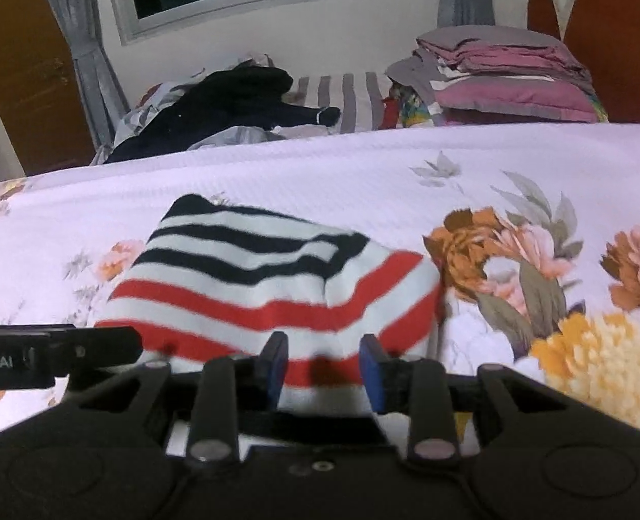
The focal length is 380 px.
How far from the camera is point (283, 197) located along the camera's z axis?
1.279ft

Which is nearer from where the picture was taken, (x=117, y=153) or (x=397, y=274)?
(x=397, y=274)

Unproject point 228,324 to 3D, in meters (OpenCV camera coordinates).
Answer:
(-0.054, 0.038, 0.216)

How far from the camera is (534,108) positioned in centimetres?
72.6

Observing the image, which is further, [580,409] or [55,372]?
[55,372]

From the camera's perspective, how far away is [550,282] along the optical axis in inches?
10.08

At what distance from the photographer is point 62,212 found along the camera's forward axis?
0.457 metres

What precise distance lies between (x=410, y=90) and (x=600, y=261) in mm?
943

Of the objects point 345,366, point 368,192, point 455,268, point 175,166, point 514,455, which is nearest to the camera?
point 514,455

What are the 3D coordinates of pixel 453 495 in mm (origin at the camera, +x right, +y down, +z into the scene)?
(20, 35, 46)

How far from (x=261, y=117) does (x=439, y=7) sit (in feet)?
3.513

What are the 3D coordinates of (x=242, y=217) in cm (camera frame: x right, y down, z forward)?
(-6.0, -3.3, 29.2)

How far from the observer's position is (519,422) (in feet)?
0.198

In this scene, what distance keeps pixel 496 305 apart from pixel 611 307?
3.84 inches

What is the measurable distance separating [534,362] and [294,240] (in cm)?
18.8

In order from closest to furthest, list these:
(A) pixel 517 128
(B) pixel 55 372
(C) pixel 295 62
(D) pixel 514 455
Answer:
(D) pixel 514 455
(B) pixel 55 372
(A) pixel 517 128
(C) pixel 295 62

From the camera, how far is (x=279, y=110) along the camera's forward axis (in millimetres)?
1194

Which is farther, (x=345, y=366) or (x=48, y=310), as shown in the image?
(x=48, y=310)

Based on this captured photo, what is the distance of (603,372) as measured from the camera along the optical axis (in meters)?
0.194

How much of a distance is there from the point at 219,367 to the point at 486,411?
6.3cm

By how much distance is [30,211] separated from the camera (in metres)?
0.480

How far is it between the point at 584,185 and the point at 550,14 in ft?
4.513

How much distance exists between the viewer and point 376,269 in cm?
23.6
